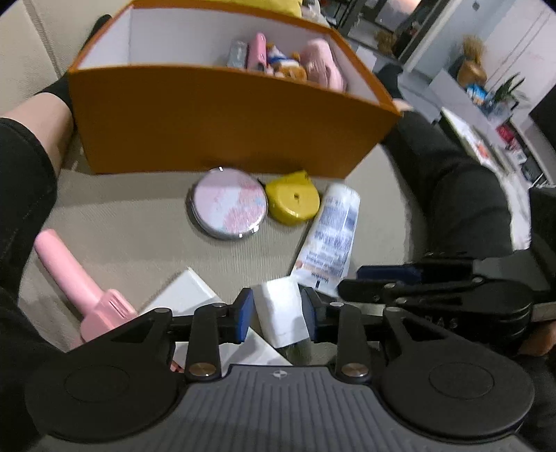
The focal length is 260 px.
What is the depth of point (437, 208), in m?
0.301
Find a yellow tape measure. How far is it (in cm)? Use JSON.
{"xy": [292, 202], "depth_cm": 23.0}
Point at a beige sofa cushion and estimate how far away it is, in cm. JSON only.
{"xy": [115, 223], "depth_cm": 18.5}
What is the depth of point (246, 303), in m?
0.116
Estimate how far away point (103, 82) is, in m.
0.110
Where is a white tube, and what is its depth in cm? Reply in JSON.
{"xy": [330, 236], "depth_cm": 22.6}
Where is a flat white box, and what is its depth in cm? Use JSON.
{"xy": [181, 296], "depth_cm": 17.0}
